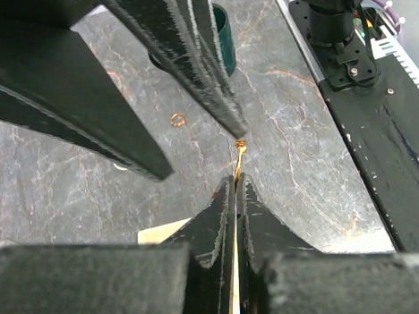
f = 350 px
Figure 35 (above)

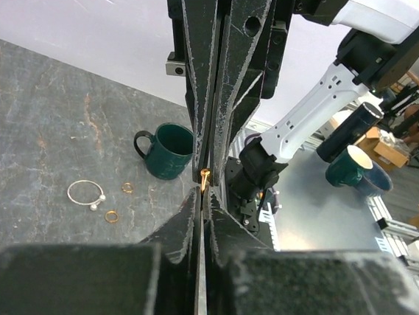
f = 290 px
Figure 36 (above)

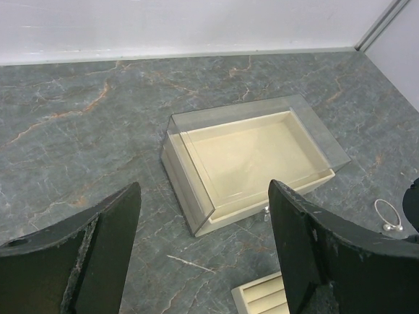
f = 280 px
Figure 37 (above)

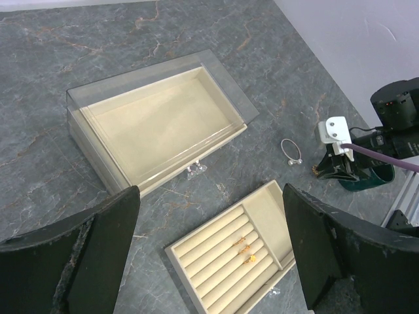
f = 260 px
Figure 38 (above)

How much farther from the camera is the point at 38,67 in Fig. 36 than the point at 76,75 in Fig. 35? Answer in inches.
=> 19.9
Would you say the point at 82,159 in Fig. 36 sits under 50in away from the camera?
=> Yes
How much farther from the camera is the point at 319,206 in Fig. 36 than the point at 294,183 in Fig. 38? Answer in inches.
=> 9.2
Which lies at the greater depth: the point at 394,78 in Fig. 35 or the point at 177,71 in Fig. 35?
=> point at 394,78 in Fig. 35
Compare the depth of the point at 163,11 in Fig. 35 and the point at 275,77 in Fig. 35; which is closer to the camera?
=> point at 163,11 in Fig. 35
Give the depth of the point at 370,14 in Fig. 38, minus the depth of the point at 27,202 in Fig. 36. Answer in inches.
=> 9.2
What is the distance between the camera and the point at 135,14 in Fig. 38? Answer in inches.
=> 20.2
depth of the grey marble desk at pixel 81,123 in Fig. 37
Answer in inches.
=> 17.1
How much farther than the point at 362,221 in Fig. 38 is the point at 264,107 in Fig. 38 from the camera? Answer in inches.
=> 19.1
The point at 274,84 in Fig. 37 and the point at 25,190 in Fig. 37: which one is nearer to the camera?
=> point at 25,190 in Fig. 37
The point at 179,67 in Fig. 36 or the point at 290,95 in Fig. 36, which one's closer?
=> point at 179,67 in Fig. 36
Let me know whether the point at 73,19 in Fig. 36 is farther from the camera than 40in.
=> No
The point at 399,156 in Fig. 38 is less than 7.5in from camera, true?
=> No
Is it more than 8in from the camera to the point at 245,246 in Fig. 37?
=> Yes
